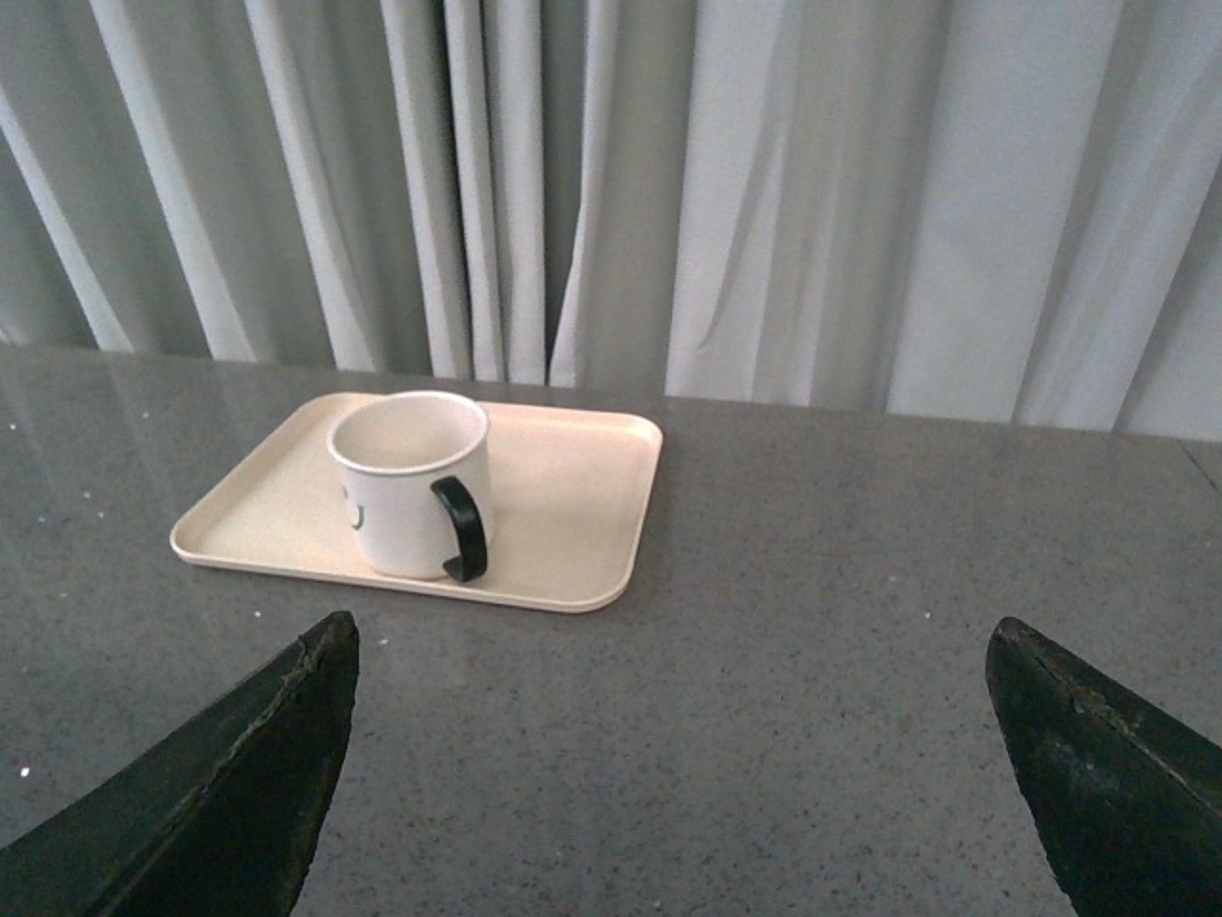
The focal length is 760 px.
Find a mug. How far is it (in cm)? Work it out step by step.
Pixel: (409, 449)
Endpoints: (407, 392), (415, 577)
Size in the image = sqrt((415 - 407)^2 + (577 - 392)^2) = 185 px
Real size ≈ 11.9 cm
Distance = focal length * real size / size in the image = 760 * 11.9 / 185 = 48.9 cm
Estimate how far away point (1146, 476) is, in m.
0.566
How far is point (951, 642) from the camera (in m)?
0.425
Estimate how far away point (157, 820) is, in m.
0.063
